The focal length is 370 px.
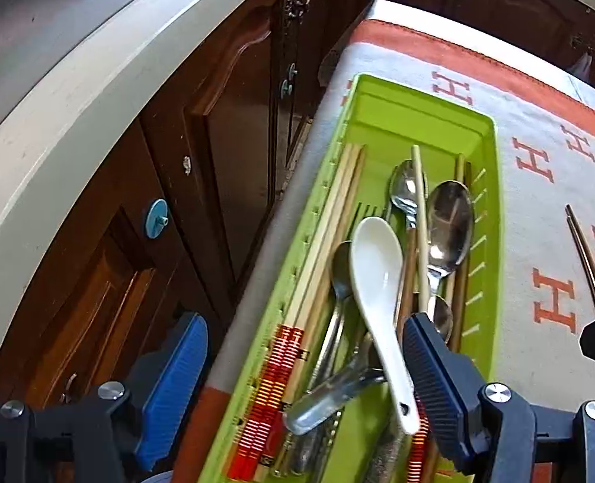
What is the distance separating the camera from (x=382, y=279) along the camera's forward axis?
20.7 cm

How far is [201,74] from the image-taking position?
310 millimetres

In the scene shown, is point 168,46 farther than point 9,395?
Yes

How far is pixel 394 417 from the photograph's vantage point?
172 mm

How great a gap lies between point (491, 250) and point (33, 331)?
0.925 feet

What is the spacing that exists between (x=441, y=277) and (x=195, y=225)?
0.30 meters

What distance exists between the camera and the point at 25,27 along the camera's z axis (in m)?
0.13

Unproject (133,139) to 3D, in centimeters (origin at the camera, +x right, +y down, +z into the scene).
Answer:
(-11.9, -7.2, 23.8)

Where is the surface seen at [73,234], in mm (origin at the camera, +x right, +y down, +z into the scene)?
(-142, -3, 201)

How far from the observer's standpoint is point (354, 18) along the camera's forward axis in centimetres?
86.5

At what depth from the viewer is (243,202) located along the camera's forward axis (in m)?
0.62

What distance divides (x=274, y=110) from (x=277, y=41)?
0.14m

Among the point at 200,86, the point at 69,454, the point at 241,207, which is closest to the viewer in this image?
the point at 69,454

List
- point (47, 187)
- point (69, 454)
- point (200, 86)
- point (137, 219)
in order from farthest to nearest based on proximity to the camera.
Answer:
1. point (200, 86)
2. point (137, 219)
3. point (47, 187)
4. point (69, 454)

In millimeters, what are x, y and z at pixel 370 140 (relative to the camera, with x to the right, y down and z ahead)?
(58, -81, 282)

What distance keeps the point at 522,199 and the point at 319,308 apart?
206 mm

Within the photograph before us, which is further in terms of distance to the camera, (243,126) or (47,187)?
(243,126)

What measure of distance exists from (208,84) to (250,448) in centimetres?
32.8

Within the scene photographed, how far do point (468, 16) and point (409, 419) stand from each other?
98.6cm

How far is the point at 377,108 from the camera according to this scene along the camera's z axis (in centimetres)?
27.7

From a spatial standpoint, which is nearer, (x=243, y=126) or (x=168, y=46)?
(x=168, y=46)

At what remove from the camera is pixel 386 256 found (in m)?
0.21

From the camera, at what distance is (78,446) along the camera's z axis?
0.185ft
